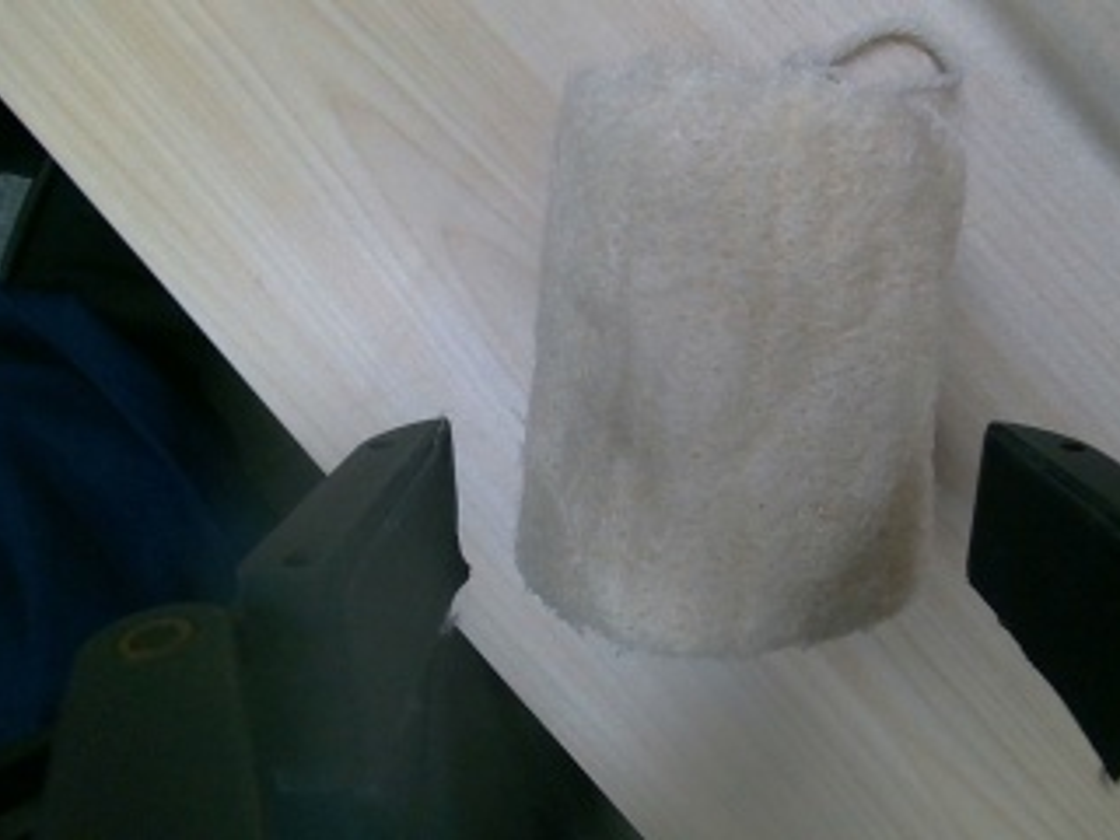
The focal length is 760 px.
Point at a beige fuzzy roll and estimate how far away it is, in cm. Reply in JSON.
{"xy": [757, 183], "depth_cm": 9.2}
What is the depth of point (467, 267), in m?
0.169
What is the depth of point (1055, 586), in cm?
8.4
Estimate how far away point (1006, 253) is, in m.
0.136
